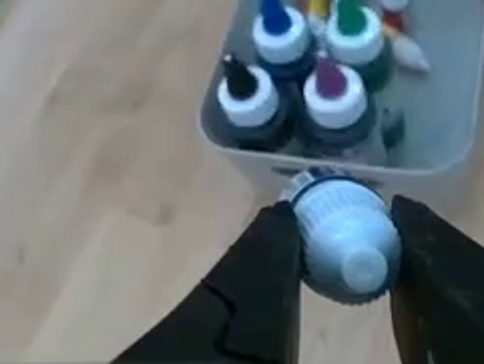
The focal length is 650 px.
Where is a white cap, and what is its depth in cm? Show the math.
Position in the image: (346, 212)
Edge pixels: (302, 244), (394, 224)
Span in the image = sqrt((394 - 302)**2 + (244 - 224)**2) = 94 px
True span ~ 1.3 cm
Distance from the camera = focal length * true span / span in the image = 650 * 1.3 / 94 = 9.0 cm
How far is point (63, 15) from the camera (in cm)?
52.5
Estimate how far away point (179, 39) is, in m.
0.481
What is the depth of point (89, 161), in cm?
44.0
